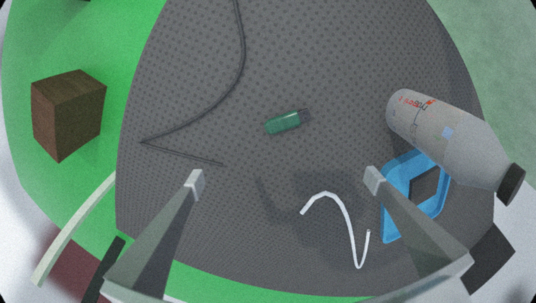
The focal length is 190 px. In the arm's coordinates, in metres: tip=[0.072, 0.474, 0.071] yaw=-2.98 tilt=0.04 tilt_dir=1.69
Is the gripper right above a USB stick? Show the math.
USB stick: pixel (286, 121)
Going straight down, the gripper lands at: (278, 126)
Offset right in the picture ≈ 0.009 m
Offset up in the picture ≈ 0.006 m
Picture right, in the arm's axes = (cos(yaw), sin(yaw)) = (cos(-2.98), sin(-2.98)) = (-0.987, -0.161)
Picture up, in the arm's axes = (-sin(yaw), cos(yaw)) = (0.161, -0.987)
Move = offset right × picture right + offset up × picture up = 0.009 × (-0.987, -0.161) + 0.006 × (0.161, -0.987) = (-0.008, -0.007) m
New position = tip + move = (0.072, 0.474) + (-0.008, -0.007) = (0.064, 0.467) m
Length of the move = √((-0.008)² + (-0.007)²) = 0.011 m
Lined up (within 0.02 m)? 0.011 < 0.02, so yes
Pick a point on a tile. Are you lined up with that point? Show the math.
Tile: pixel (424, 185)
Going straight down, the gripper lands at: (278, 126)
Offset right in the picture ≈ 0.253 m
Offset up in the picture ≈ -0.096 m
Picture right, in the arm's axes = (cos(yaw), sin(yaw)) = (cos(-2.98), sin(-2.98)) = (-0.987, -0.161)
Picture up, in the arm's axes = (-sin(yaw), cos(yaw)) = (0.161, -0.987)
Move = offset right × picture right + offset up × picture up = 0.253 × (-0.987, -0.161) + (-0.096) × (0.161, -0.987) = (-0.265, 0.054) m
New position = tip + move = (0.072, 0.474) + (-0.265, 0.054) = (-0.193, 0.528) m
Length of the move = √((-0.265)² + 0.054²) = 0.270 m
Lined up (within 0.02 m)? 0.270 ≥ 0.02, so no
